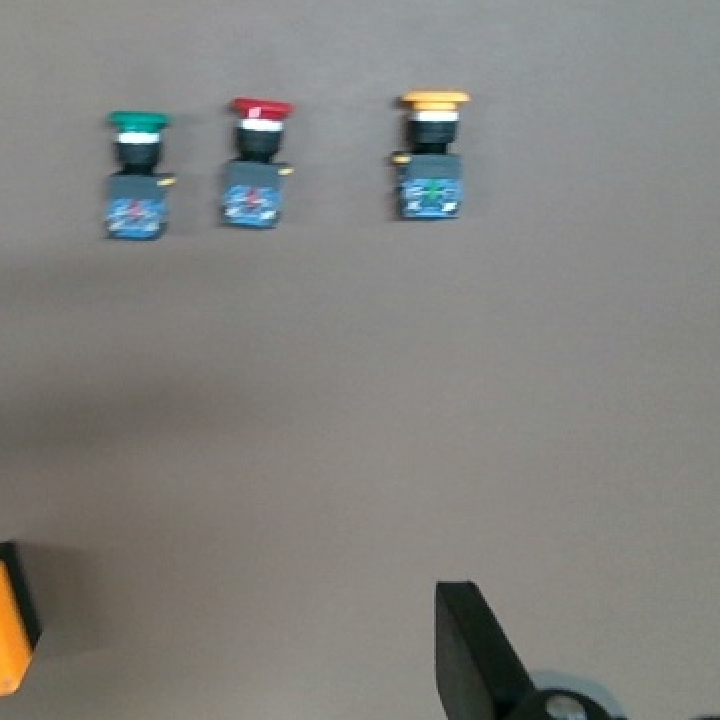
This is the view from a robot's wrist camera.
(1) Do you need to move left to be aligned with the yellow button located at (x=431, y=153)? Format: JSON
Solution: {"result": false}
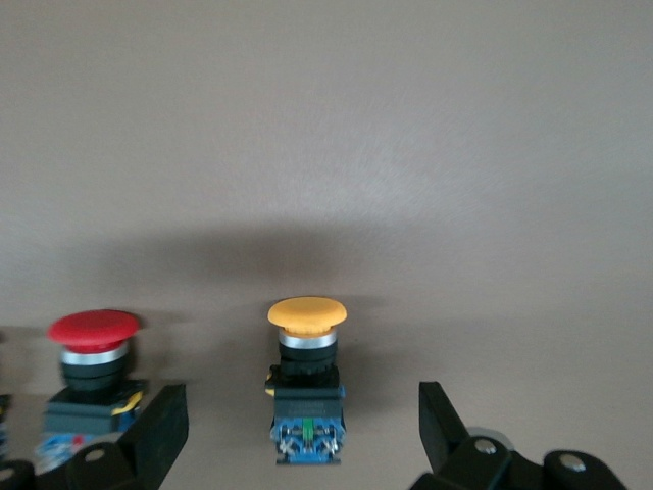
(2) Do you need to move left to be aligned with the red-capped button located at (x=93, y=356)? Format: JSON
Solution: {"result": true}
